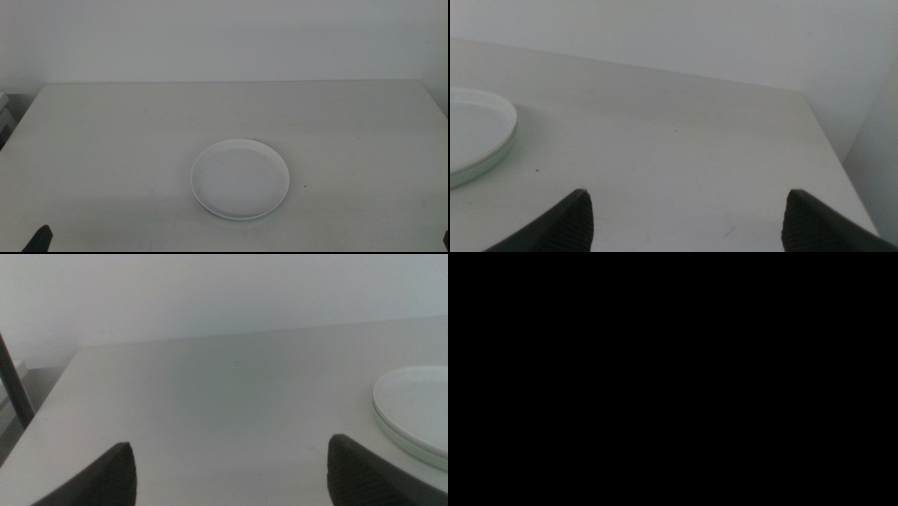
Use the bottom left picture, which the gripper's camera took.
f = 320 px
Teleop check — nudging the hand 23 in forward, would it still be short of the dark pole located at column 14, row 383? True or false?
false
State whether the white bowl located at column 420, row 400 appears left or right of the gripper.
right
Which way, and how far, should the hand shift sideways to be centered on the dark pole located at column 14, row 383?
left 26.2 cm
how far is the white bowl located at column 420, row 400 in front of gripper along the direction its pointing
approx. 28.3 cm
